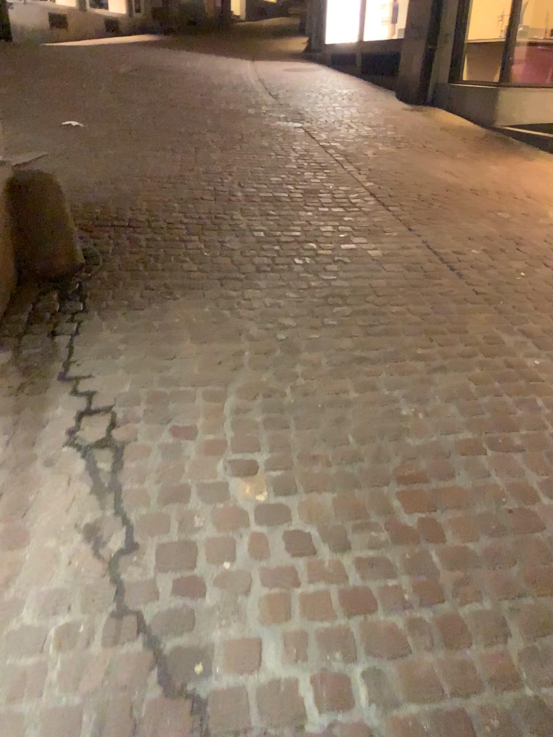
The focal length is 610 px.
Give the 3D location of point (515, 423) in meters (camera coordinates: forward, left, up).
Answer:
(2.14, -0.84, -0.22)

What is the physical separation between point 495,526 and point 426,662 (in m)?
0.50

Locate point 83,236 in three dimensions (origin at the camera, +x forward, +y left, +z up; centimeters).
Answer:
(341, 107, 69)

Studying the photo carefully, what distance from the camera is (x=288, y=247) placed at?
11.5ft

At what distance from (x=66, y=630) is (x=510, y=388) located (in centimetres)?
175

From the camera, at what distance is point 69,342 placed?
2.44 meters

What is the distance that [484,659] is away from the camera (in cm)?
136

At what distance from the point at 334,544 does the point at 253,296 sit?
155cm

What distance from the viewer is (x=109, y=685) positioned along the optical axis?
126 centimetres

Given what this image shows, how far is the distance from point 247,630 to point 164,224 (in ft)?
9.07

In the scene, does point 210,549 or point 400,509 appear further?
point 400,509

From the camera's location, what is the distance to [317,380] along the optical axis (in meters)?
2.32

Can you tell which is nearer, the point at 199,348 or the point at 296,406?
the point at 296,406

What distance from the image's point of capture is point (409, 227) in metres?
3.96

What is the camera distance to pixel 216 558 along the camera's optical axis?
157cm

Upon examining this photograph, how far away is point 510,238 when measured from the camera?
3.89 metres

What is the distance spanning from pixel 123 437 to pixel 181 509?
1.23ft

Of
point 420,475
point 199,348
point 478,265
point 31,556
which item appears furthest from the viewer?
point 478,265

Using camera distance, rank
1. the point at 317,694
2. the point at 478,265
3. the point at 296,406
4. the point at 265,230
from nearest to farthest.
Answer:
the point at 317,694, the point at 296,406, the point at 478,265, the point at 265,230

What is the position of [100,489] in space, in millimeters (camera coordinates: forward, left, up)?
(1749, 500, -370)

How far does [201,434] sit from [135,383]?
387 millimetres

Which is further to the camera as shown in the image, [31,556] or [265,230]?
[265,230]

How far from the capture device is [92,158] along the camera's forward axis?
16.1ft
